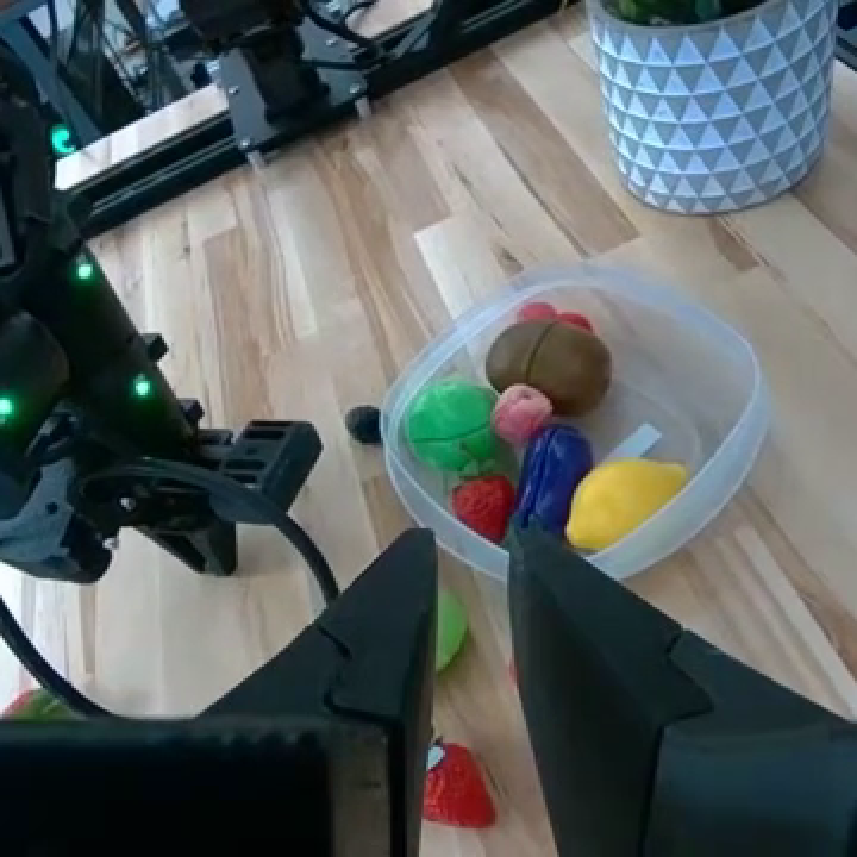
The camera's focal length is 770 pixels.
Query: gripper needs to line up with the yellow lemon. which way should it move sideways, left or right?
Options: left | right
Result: right
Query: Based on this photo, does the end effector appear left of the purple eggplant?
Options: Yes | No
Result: Yes
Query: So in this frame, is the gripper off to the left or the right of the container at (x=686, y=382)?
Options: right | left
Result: left
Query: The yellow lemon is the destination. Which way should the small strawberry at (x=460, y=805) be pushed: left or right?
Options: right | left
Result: right
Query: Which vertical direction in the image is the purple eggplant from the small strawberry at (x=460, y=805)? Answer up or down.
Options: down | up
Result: up
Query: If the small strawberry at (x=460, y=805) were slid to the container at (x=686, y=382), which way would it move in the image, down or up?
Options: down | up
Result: up
